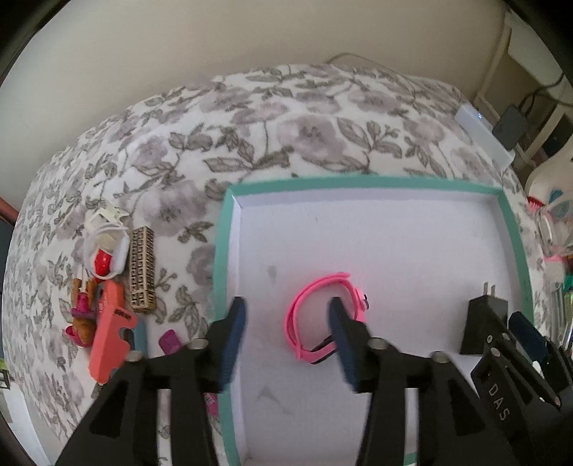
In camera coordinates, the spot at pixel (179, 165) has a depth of 0.225m.
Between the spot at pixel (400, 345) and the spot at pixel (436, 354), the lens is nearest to the spot at pixel (436, 354).
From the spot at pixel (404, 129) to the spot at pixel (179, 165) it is 0.279m.
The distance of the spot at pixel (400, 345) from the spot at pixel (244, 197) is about 0.176m.
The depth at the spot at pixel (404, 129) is 0.219m.
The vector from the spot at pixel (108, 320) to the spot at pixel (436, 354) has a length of 0.216m.
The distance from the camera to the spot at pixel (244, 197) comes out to 0.180m.
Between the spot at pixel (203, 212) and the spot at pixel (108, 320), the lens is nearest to the spot at pixel (108, 320).
